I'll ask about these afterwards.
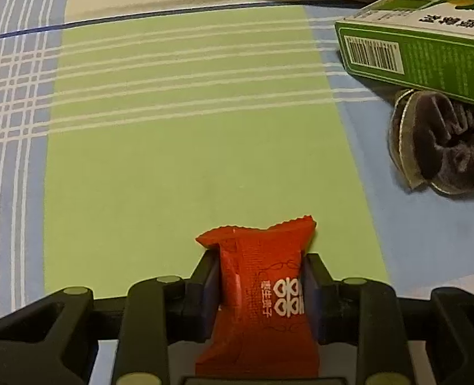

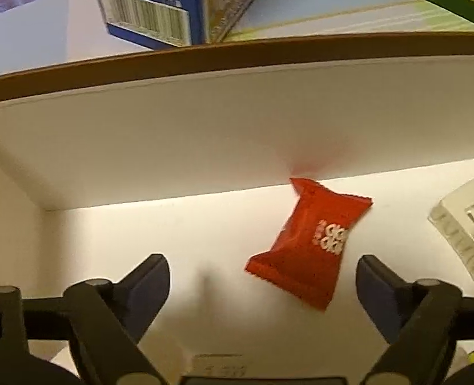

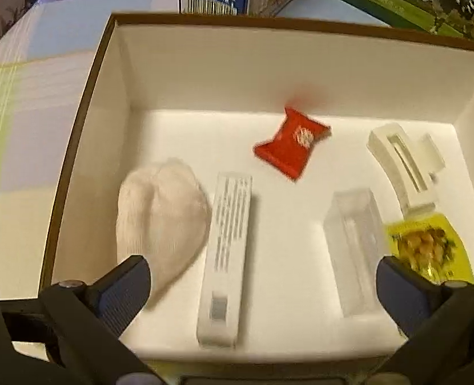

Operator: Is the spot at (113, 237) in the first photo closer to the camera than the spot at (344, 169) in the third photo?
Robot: yes
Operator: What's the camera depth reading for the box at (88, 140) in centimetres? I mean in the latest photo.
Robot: 26.6 cm
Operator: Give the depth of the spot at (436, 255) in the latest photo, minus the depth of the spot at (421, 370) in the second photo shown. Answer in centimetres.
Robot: 26.2 cm
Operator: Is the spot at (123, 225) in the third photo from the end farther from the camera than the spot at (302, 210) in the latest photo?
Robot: no
